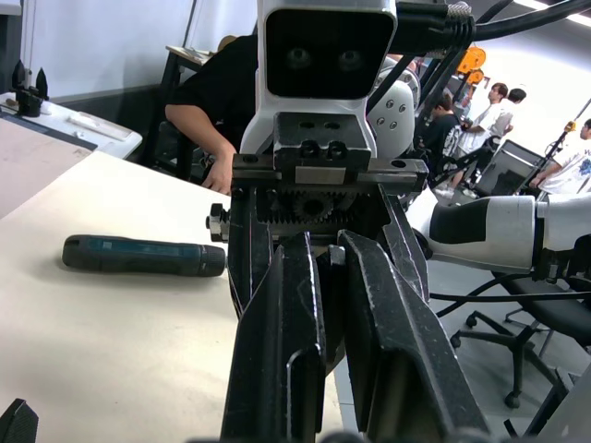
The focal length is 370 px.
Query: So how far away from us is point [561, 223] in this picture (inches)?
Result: 10.9 inches
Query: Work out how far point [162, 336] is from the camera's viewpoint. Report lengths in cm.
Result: 34.0 centimeters
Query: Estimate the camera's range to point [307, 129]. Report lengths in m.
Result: 0.133 meters
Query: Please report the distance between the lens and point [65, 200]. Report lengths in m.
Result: 0.461 meters
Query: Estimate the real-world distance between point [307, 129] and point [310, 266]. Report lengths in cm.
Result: 7.4 centimeters
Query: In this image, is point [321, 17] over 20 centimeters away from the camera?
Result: No
